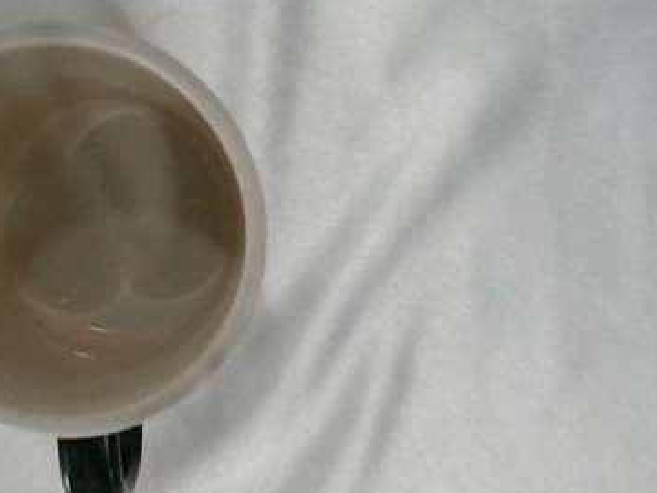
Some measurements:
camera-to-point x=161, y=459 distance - 24.1 cm
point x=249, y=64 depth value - 23.8 cm
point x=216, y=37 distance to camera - 23.6 cm
